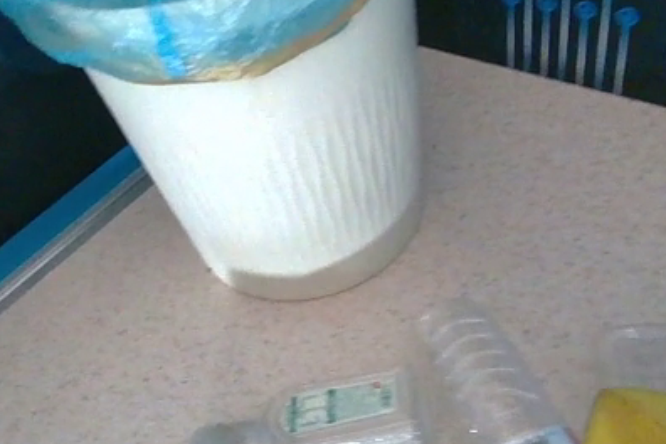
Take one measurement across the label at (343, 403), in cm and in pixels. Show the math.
Actual size ≈ 7.3 cm
Edges: (283, 416), (393, 394)
Apparent size = √((393 − 283)² + (416 − 394)²) = 112 px
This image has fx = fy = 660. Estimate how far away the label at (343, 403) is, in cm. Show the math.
Depth = focal length × actual size ÷ apparent size = 660 × 7.3 ÷ 112 = 43.0 cm
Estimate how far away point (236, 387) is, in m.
0.519
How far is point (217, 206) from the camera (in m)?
0.483
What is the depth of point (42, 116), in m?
0.727
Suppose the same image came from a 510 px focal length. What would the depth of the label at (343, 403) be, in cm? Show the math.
Depth = focal length × actual size ÷ apparent size = 510 × 7.3 ÷ 112 = 33.2 cm
